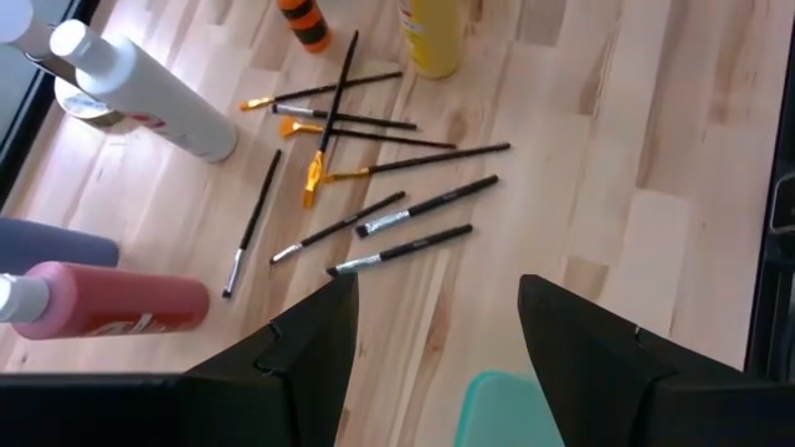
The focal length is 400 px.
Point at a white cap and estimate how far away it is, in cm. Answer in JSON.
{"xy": [22, 291], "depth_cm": 23.2}
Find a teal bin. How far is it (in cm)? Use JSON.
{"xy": [506, 420], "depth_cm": 31.1}
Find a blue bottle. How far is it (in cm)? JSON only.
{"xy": [34, 242], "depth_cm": 33.2}
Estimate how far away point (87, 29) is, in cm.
26.0
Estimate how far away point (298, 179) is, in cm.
39.0
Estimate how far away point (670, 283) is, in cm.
31.1
